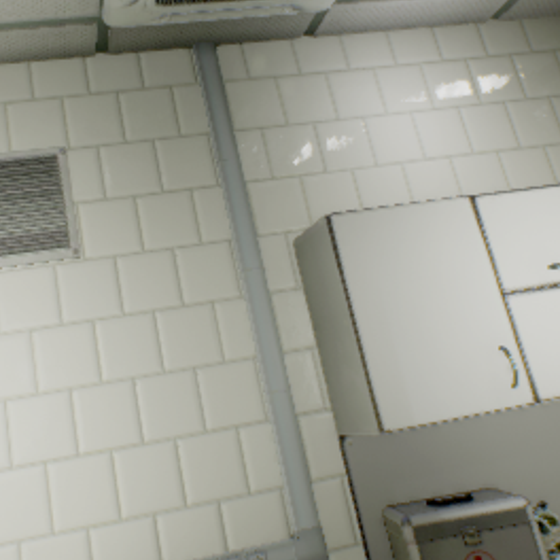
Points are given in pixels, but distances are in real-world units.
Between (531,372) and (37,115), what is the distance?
2201mm

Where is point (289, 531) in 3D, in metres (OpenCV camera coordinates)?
(0.00, 0.93, 2.77)

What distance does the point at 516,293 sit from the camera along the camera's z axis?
110 inches

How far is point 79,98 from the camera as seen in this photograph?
2849 mm

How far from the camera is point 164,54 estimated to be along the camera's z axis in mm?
3014

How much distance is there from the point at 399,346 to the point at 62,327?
1282 mm

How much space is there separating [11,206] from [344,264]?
1.36 metres

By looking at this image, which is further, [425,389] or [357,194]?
[357,194]

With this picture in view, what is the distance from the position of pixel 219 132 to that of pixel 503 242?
1.23m

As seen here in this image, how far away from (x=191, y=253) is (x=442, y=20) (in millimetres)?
1751

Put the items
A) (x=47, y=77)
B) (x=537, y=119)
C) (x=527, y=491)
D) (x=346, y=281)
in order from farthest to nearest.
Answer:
1. (x=537, y=119)
2. (x=527, y=491)
3. (x=47, y=77)
4. (x=346, y=281)

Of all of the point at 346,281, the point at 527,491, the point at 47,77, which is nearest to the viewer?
the point at 346,281

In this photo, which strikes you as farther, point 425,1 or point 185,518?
point 425,1

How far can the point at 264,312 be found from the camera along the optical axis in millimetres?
2868

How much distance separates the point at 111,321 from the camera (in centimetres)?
271

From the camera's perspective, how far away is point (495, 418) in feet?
10.2

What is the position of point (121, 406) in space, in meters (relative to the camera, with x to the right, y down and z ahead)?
(-0.63, 0.48, 2.66)

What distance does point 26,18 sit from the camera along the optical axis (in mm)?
2484

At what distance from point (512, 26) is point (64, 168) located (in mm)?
2407

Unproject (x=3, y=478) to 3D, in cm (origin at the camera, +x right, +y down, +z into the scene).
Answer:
(-104, 73, 248)

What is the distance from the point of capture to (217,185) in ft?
9.72

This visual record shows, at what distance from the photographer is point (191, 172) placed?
2939mm

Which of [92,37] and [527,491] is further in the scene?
[527,491]
